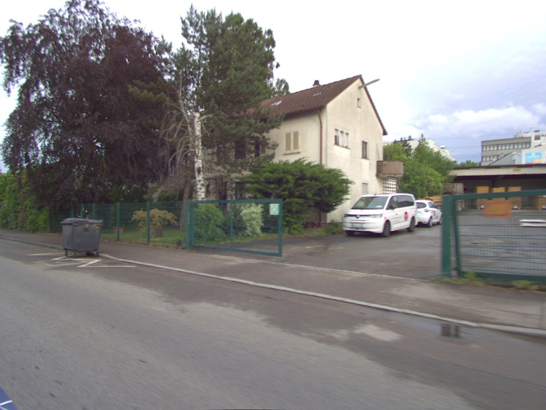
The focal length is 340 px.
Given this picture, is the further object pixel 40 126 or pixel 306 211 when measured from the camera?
pixel 40 126

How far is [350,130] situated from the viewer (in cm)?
2161

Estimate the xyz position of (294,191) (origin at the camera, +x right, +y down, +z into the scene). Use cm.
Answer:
(96, -58, 1521)

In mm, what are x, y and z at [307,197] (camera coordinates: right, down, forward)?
(1553, -313, 15359)

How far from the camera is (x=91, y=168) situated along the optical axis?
17492 mm

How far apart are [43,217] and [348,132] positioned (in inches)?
772

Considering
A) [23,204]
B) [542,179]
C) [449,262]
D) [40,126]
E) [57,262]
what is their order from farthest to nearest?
[542,179]
[23,204]
[40,126]
[57,262]
[449,262]

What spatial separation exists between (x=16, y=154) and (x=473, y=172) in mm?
44043

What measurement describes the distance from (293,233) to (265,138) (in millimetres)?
8111

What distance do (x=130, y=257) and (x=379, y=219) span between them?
1008cm

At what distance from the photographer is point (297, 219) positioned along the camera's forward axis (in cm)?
1560

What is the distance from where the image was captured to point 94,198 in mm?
17487

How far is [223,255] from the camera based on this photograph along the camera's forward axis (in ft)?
35.5

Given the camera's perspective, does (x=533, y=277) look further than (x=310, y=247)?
No

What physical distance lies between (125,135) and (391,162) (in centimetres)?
1758

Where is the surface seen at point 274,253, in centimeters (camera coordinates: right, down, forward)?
(5, 134, 966)

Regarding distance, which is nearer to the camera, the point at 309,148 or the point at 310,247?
the point at 310,247

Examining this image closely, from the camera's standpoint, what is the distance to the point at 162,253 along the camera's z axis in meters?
11.4

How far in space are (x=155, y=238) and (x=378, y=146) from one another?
17.5m

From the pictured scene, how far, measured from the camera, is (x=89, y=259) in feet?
36.1

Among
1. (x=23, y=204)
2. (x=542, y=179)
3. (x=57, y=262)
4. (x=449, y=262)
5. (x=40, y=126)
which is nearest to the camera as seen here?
(x=449, y=262)

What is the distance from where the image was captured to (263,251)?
11.0 m

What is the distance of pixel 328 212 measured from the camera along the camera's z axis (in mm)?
17083
